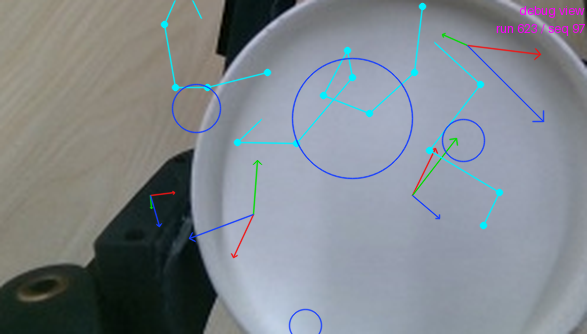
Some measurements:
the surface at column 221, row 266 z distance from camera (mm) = 77
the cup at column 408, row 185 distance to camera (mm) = 73
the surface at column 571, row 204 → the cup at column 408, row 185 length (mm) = 23
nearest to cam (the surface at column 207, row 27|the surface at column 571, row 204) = surface at column 571, row 204
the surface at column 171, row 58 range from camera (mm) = 289
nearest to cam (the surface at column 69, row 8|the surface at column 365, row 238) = surface at column 365, row 238
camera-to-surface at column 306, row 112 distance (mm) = 73
